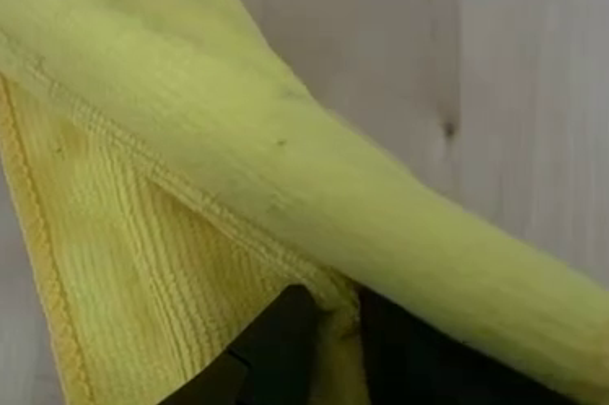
the yellow towel @ column 205, row 195 vertical displacement from fingertip boresight, wrist camera - 0.9 inches up
the yellow towel @ column 205, row 195 horizontal offset from tool tip - 1.0 inches to the left
forward fingertip travel left to the yellow towel @ column 205, row 195 - 0.3 inches
